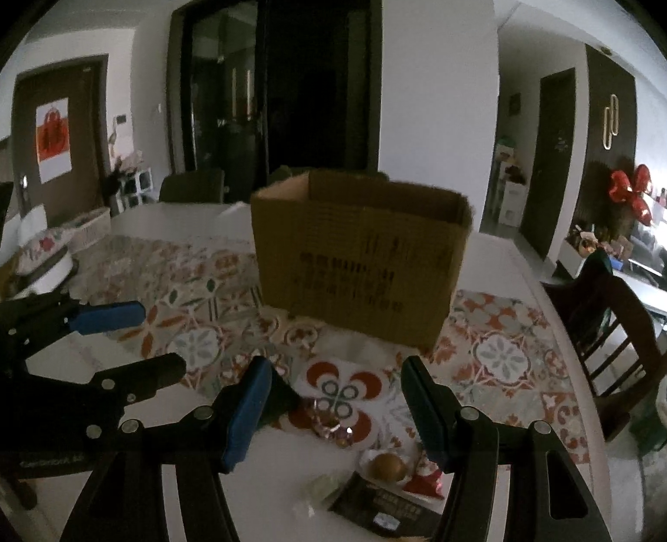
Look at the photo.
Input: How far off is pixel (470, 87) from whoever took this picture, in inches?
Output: Its depth is about 38.1 inches.
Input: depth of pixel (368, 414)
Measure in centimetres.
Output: About 21.5 centimetres.
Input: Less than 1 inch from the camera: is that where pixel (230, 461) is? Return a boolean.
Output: False
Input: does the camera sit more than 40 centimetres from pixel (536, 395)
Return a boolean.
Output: False
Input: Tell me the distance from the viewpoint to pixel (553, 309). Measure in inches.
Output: 13.3 inches.
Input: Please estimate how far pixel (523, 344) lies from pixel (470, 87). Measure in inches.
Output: Best guess: 50.9 inches.
